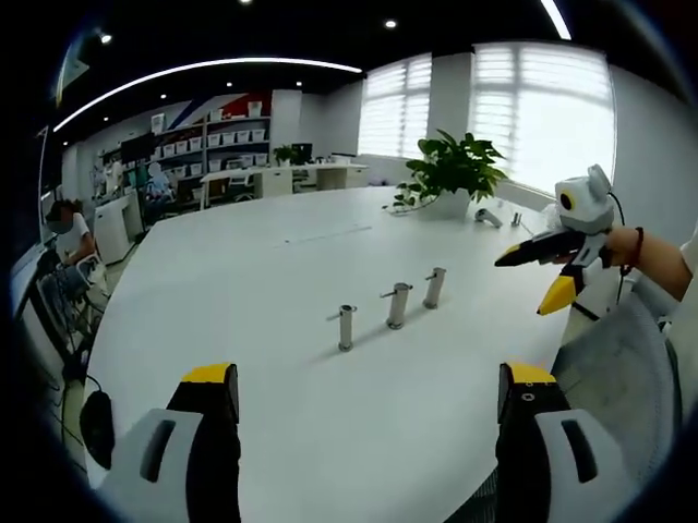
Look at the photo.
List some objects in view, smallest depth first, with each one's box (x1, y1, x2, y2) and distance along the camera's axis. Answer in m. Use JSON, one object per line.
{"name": "white desk", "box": [89, 187, 567, 523], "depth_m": 0.282}
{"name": "silver metal cylinder", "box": [386, 282, 411, 330], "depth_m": 0.306}
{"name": "silver metal cylinder", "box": [423, 267, 446, 309], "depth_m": 0.351}
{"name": "green potted plant", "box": [393, 130, 507, 219], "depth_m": 0.780}
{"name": "white desk", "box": [200, 163, 368, 210], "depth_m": 2.689}
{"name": "green potted plant", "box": [273, 145, 296, 167], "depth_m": 2.965}
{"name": "white storage bin", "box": [207, 133, 221, 147], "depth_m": 3.442}
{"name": "white storage bin", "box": [248, 101, 262, 118], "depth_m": 3.655}
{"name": "white storage bin", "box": [252, 130, 265, 142], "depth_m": 3.996}

